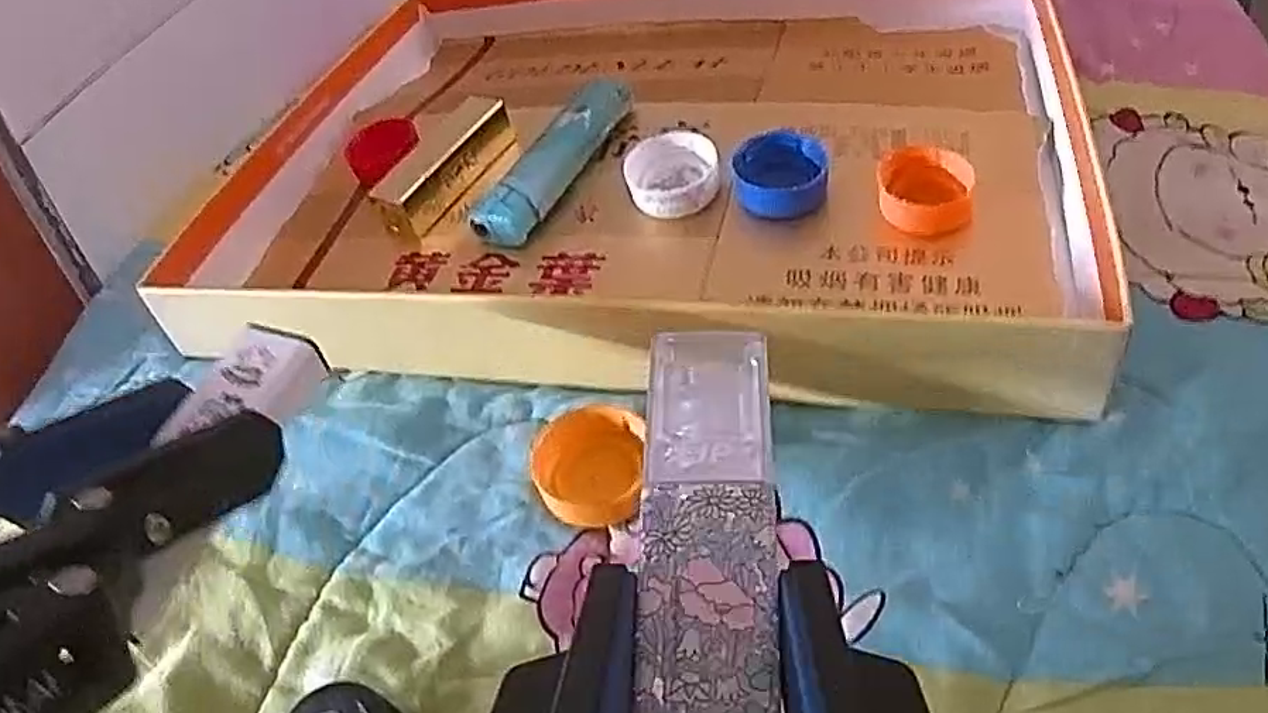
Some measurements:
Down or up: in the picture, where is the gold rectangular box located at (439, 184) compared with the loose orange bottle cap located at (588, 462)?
up
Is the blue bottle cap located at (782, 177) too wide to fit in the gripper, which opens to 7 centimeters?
no
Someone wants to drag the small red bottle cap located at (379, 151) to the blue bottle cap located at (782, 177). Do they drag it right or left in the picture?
right
